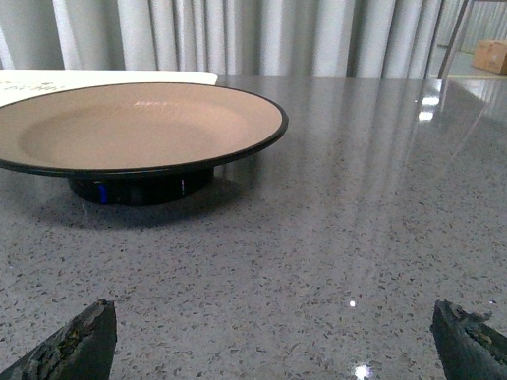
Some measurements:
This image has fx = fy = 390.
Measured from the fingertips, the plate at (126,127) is 29.0 centimeters away.
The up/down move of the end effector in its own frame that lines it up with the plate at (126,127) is 2.9 centimeters down.
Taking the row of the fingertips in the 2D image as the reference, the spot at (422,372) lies below it.
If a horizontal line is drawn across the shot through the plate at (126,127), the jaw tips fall below it.
